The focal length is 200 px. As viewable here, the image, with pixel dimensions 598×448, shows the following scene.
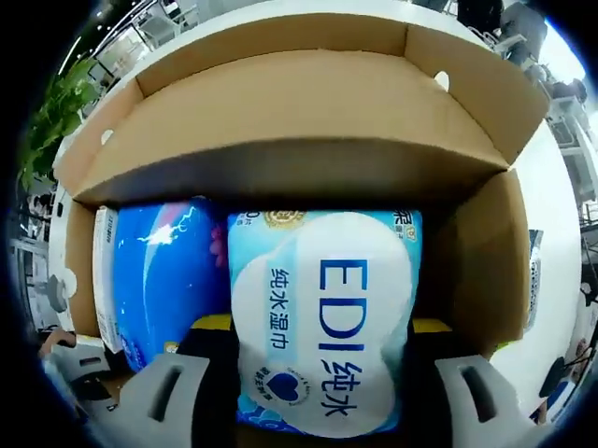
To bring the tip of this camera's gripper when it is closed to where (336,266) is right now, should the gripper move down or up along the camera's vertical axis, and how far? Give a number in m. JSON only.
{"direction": "up", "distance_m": 0.041}

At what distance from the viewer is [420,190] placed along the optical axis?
81 millimetres

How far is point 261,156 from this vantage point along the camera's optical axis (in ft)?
0.234

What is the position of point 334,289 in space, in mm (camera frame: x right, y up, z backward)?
(9, -23, -70)

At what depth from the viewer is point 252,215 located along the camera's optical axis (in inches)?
3.34

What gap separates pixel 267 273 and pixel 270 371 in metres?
0.046

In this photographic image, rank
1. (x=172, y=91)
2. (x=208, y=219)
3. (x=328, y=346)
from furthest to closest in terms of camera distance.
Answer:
(x=172, y=91) → (x=208, y=219) → (x=328, y=346)

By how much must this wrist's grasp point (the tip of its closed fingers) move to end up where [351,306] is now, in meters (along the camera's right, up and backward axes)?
(0.004, 0.026, 0.059)

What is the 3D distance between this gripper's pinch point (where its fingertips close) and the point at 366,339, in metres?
0.064

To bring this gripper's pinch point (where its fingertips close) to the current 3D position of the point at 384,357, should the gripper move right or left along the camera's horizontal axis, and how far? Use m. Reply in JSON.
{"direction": "right", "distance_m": 0.019}

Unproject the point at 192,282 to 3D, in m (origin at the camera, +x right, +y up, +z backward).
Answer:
(-0.062, -0.029, -0.087)

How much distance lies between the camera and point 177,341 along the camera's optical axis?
7.7cm

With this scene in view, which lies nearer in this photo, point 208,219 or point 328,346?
point 328,346

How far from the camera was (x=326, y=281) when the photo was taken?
0.071 metres

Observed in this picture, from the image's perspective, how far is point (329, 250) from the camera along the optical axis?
7.4cm

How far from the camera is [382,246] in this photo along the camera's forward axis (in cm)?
7.2

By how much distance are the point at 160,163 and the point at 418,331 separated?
0.479 ft

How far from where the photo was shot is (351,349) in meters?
0.066

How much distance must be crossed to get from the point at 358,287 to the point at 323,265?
16 mm

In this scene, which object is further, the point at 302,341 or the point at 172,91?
the point at 172,91

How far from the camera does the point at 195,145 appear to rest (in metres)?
0.068

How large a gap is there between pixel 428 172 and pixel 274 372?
0.109m

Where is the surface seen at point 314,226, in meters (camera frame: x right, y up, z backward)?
(0.001, 0.000, -0.077)

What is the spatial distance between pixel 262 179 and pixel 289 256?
0.036 metres

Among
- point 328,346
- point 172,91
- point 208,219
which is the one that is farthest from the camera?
point 172,91
